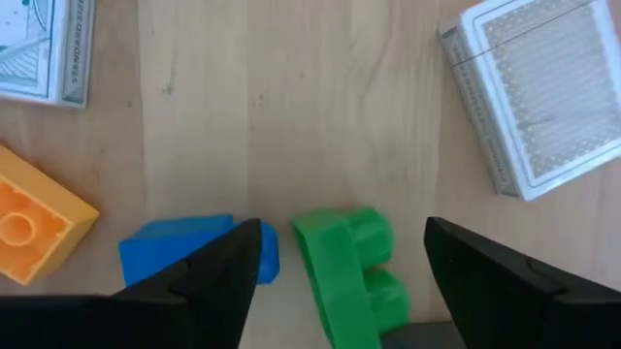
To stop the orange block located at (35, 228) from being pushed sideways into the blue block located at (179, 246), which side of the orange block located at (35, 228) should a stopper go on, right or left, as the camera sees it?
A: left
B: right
B
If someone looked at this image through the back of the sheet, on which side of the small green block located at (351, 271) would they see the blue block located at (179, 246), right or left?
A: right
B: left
A
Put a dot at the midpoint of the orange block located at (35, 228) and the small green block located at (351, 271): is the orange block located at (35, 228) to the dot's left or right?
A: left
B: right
A
